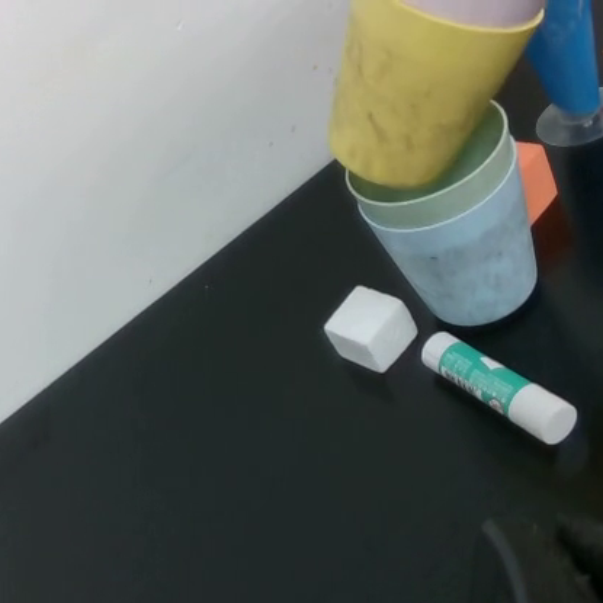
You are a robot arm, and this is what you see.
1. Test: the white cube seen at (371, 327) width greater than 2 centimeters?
Yep
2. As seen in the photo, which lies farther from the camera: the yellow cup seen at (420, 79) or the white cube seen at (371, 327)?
white cube
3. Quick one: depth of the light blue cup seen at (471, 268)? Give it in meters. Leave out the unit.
0.443
